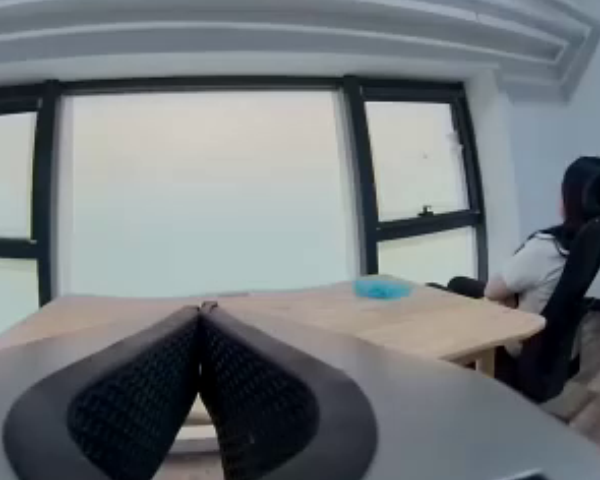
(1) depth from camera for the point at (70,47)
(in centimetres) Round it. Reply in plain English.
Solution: Relative to the camera, the point at (70,47) sits at a depth of 86 centimetres.
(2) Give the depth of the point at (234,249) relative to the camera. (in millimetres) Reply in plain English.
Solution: The point at (234,249) lies at roughly 1532 millimetres from the camera.
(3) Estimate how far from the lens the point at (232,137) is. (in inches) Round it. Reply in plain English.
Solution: In camera coordinates, the point at (232,137) has a depth of 58 inches.
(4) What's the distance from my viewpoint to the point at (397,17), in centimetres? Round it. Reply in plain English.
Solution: The point at (397,17) lies at roughly 136 centimetres from the camera.
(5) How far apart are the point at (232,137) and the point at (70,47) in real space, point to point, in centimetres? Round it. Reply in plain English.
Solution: Measured in 3D, the distance from the point at (232,137) to the point at (70,47) is 90 centimetres.
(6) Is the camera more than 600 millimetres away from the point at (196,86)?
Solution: yes
